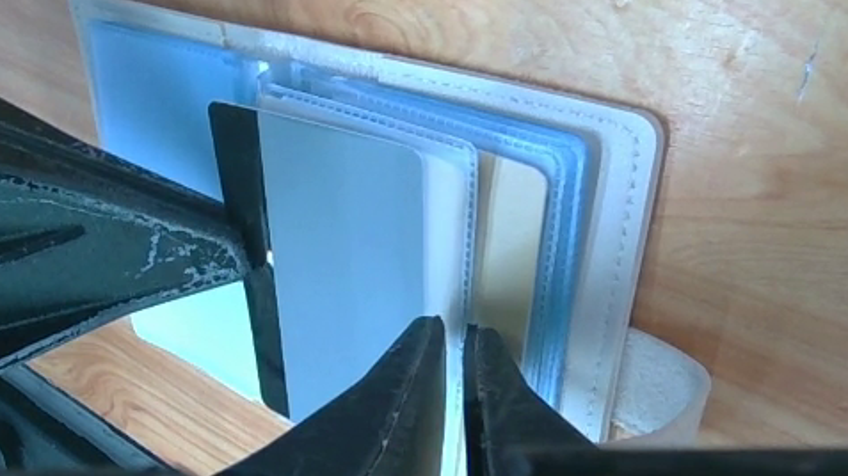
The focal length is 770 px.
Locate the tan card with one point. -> <512, 240>
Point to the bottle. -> I don't see a bottle.
